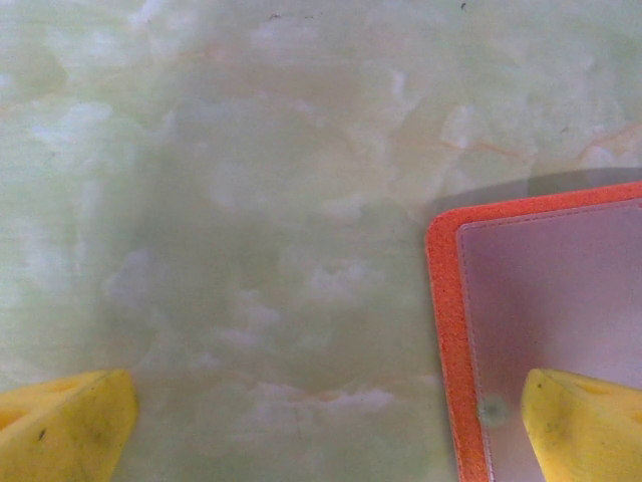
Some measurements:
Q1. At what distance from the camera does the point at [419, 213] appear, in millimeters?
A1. 103 millimeters.

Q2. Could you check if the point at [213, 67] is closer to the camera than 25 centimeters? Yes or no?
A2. Yes.

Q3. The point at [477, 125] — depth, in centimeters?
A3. 11 centimeters.

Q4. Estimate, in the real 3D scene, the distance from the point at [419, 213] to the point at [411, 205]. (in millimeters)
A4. 3 millimeters.

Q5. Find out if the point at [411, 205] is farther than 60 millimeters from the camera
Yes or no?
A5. Yes.

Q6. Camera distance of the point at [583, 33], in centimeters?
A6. 11 centimeters.

